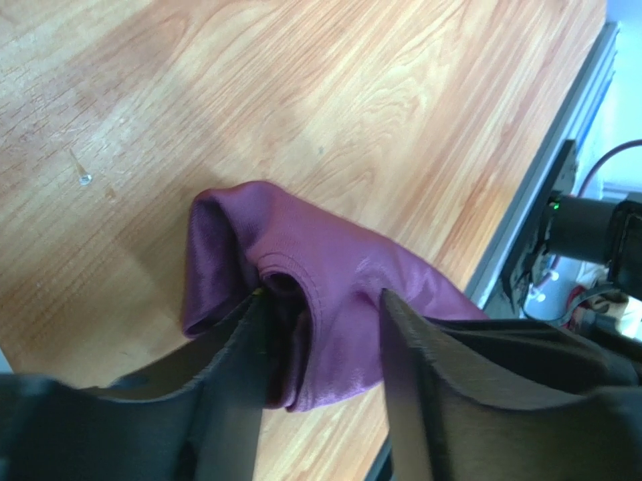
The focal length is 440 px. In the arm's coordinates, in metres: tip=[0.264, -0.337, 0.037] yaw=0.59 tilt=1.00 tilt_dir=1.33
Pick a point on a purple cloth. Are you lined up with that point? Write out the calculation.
Purple cloth: at (267, 241)
Spot straight below the gripper: (326, 299)
Gap right in the picture ≈ -0.017 m
Gap up in the picture ≈ 0.023 m
Picture right, in the arm's axes = (cos(yaw), sin(yaw)) = (cos(0.59), sin(0.59)) = (0.831, 0.556)
Picture up, in the arm's axes = (-sin(yaw), cos(yaw)) = (-0.556, 0.831)
Move = gap right × picture right + gap up × picture up = -0.017 × (0.831, 0.556) + 0.023 × (-0.556, 0.831) = (-0.027, 0.010) m
Goal = tip + move = (0.264, -0.337) + (-0.027, 0.010) = (0.237, -0.327) m
Distance to move = √((-0.027)² + 0.010²) = 0.029 m
Lined up (within 0.02 m)? 0.029 ≥ 0.02, so no
